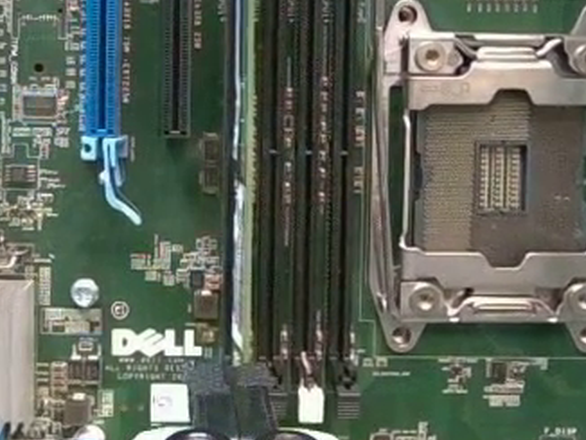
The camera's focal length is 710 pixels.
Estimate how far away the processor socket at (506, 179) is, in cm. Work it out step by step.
Physical span ≈ 8.4 cm
Edges: (504, 322), (510, 35)
Apparent span = √((510 - 504)² + (322 - 35)²) = 287 px
Distance from the camera = focal length × physical span / apparent span = 710 × 8.4 / 287 = 20.8 cm
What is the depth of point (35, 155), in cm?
20.8
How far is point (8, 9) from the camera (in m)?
0.21
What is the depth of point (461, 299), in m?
0.21
